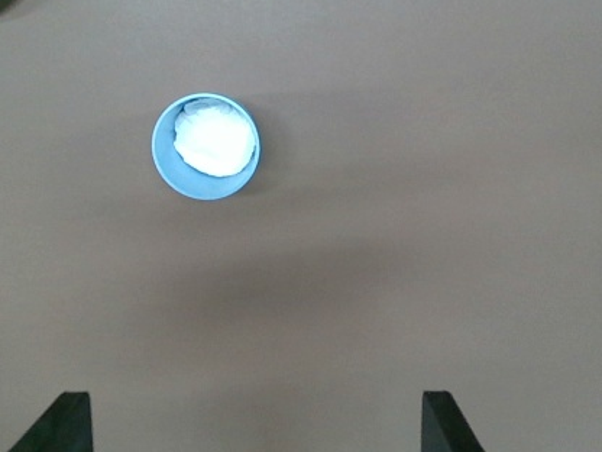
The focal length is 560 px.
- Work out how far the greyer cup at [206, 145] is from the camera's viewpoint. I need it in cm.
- 50.3 centimeters
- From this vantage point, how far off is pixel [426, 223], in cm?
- 54.1 centimeters
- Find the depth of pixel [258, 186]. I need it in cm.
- 52.2 centimeters
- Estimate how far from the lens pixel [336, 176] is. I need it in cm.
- 52.3 centimeters
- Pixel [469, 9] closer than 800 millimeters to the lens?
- Yes
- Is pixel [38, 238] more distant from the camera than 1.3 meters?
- No
